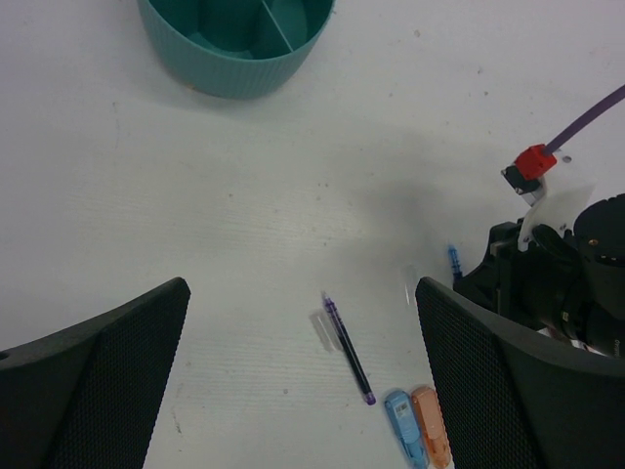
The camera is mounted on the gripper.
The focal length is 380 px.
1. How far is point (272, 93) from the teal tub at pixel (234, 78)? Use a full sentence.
Taking depth into account, point (272, 93) and the teal tub at pixel (234, 78) are 8 cm apart.
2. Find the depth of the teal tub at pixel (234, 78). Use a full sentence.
The distance between the lens and the teal tub at pixel (234, 78) is 29 cm.
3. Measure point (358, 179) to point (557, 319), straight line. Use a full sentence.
A string stretched from point (358, 179) to point (557, 319) would measure 21 cm.
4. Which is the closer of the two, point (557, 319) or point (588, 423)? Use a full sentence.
Of point (557, 319) and point (588, 423), the camera is closer to point (588, 423).
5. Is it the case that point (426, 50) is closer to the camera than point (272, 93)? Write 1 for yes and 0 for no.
0
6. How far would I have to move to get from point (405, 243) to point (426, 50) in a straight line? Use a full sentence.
A straight line from point (405, 243) to point (426, 50) would be 22 cm long.
